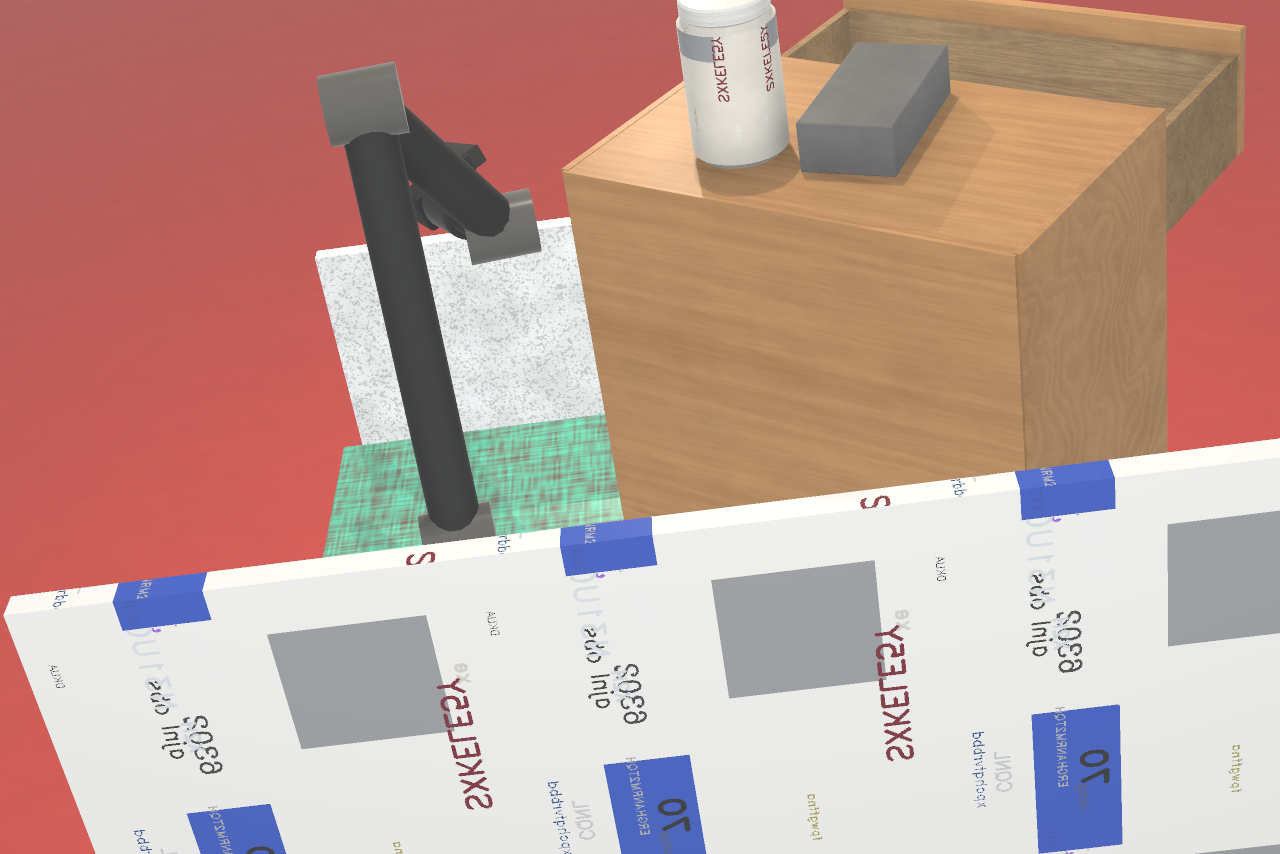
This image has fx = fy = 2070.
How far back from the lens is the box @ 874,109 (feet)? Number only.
5.3
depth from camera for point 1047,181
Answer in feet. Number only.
5.1
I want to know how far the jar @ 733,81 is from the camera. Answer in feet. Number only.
5.3
